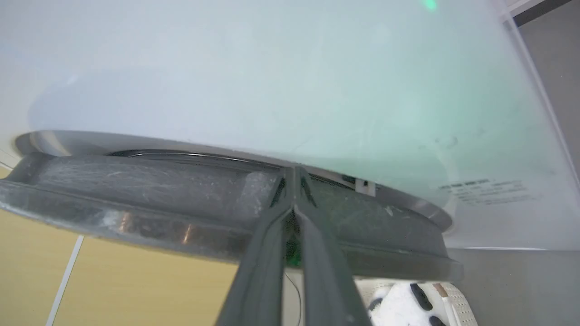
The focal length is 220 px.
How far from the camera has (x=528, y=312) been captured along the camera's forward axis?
365mm

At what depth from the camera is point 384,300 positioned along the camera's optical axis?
0.486 meters

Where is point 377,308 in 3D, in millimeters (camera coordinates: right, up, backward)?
(197, -332, -493)

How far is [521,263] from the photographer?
0.394 meters

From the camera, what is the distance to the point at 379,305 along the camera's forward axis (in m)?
0.493

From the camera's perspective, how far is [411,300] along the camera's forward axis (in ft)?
1.378

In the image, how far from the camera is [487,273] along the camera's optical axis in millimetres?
431

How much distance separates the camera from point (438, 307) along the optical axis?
387mm

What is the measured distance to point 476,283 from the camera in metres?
0.439

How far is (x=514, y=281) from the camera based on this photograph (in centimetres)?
39.4
